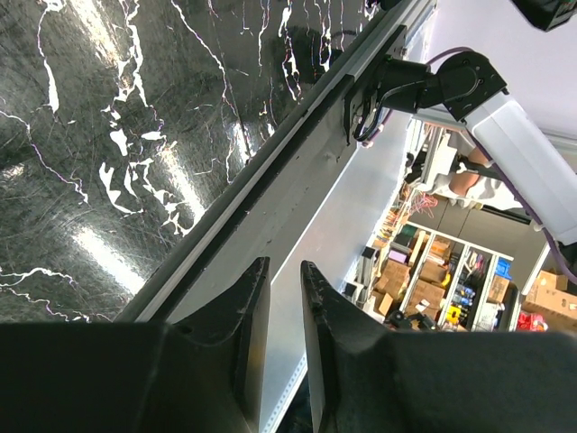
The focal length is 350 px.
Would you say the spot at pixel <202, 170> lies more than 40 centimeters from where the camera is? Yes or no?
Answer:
no
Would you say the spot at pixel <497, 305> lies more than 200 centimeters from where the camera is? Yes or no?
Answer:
yes
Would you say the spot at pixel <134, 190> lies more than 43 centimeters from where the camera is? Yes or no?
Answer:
no
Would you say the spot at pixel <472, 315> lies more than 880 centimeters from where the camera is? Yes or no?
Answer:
no
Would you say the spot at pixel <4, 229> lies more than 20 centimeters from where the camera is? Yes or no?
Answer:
no
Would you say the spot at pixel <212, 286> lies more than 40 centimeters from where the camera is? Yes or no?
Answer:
no
